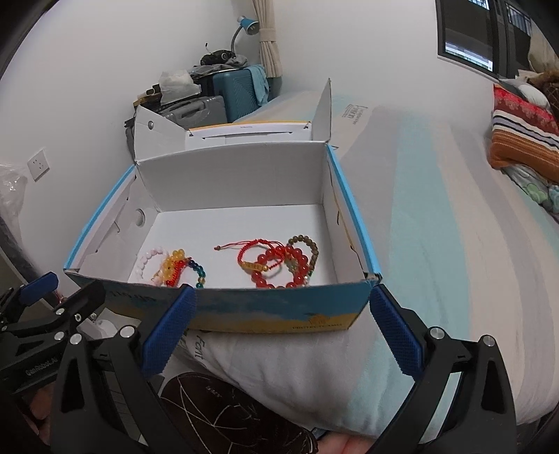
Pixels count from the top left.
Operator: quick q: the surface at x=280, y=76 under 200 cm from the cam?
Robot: Yes.
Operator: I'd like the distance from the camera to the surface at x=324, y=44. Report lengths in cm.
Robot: About 89.7 cm.
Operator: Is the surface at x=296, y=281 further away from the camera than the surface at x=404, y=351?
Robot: Yes.
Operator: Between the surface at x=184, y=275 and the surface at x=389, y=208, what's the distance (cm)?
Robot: About 36.5 cm.
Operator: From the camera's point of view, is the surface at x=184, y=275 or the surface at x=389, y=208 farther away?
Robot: The surface at x=389, y=208.
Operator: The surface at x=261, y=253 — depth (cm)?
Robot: About 30.2 cm.
